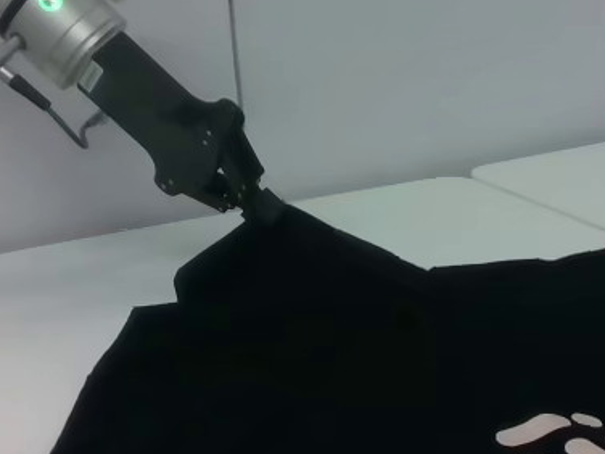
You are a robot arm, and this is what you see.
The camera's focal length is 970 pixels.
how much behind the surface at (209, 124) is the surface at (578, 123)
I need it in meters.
0.359 meters
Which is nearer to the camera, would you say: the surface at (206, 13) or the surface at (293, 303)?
the surface at (293, 303)
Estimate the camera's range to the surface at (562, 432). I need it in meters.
0.438 meters
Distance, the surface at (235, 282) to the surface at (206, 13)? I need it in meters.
0.280 meters
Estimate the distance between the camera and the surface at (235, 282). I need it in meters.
0.596 meters
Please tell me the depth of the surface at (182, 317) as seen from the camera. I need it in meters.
0.565 meters
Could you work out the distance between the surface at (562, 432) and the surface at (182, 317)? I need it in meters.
0.229 meters
